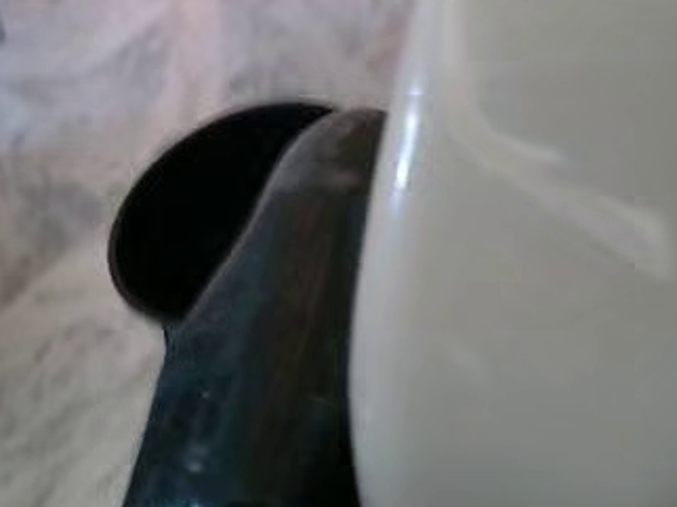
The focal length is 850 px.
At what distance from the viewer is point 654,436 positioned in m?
0.065

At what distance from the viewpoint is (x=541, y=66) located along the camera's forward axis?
6.6cm

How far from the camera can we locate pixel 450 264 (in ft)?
0.231

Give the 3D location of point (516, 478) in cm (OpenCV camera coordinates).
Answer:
(1.4, 1.7, 6.9)

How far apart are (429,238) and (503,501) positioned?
0.84 inches

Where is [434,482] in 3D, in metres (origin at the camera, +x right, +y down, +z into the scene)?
(0.008, 0.018, 0.072)

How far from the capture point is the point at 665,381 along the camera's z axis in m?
0.064

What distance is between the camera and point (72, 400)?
3.594 feet

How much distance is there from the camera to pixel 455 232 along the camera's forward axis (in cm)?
7.0

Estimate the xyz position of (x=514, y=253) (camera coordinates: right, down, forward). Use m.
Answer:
(0.014, 0.000, 0.068)

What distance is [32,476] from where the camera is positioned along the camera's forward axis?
41.14 inches

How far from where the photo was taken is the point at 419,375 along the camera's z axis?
7.2cm

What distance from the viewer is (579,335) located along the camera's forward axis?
6.6 cm
